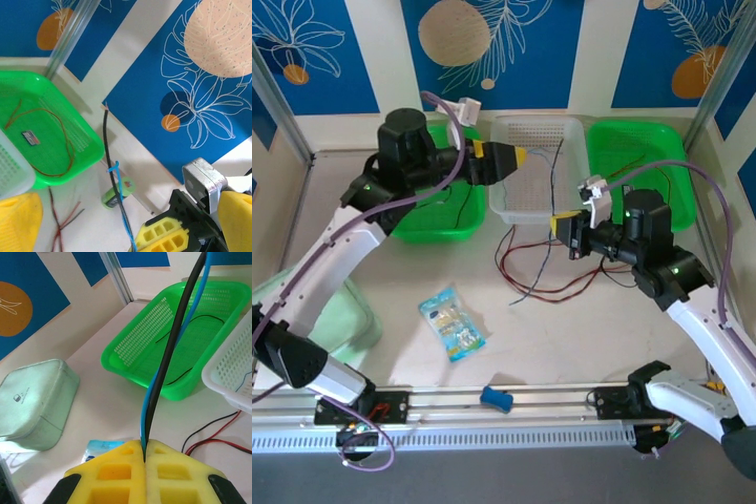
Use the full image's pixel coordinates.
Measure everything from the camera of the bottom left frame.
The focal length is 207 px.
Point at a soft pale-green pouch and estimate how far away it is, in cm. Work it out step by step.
Position in the image: (22, 404)
Edge pixels: (10, 451), (42, 361)
Span in the image = sqrt((42 - 10)**2 + (451 - 361)**2) = 96 px
Actual span ~ 26.2 cm
Distance = focal length * actual span / span in the image = 207 * 26.2 / 96 = 56.5 cm
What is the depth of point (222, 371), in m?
0.395
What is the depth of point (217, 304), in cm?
58.8
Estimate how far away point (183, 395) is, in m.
0.451
